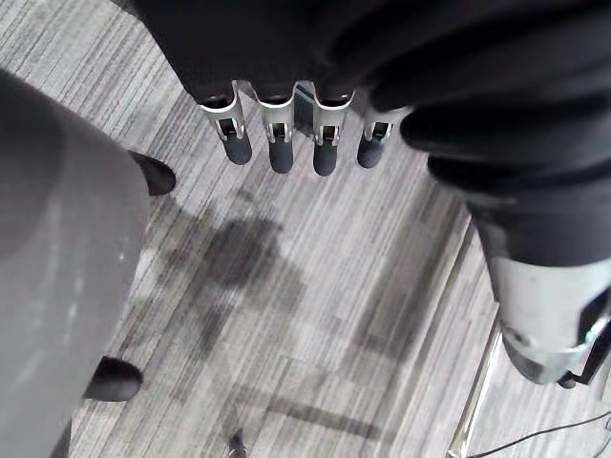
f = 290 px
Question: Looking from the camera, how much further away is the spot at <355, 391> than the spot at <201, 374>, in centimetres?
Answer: 11 centimeters

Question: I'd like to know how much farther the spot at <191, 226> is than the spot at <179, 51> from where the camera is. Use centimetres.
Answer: 46 centimeters

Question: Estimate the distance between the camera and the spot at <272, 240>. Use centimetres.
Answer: 59 centimeters

